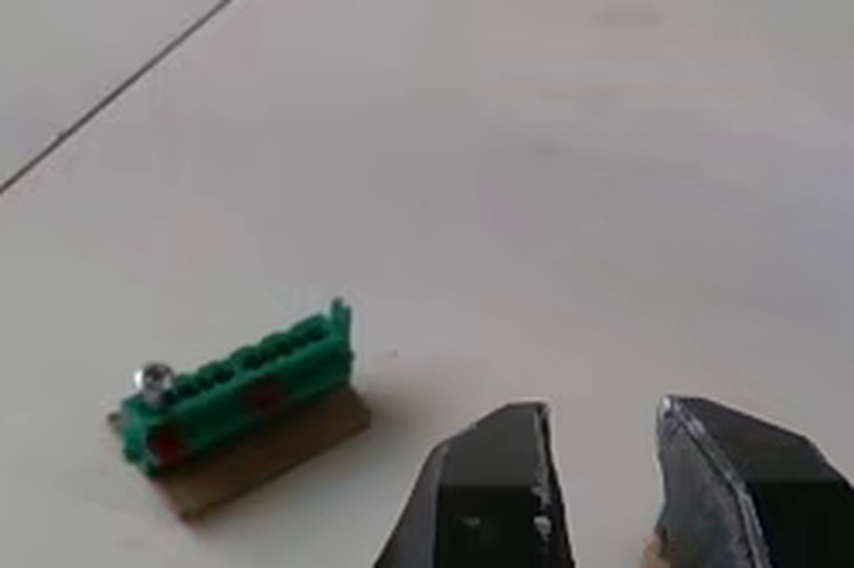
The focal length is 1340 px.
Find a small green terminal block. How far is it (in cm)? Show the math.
Location: (182, 416)
Edges: (124, 438), (347, 344)
Apparent span = sqrt((347 - 124)^2 + (438 - 344)^2) = 242 px
Actual span ≈ 4.5 cm
Distance from the camera = focal length * actual span / apparent span = 1340 * 4.5 / 242 = 24.9 cm
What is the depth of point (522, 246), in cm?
31.3
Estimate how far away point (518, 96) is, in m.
0.36
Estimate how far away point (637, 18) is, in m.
0.40
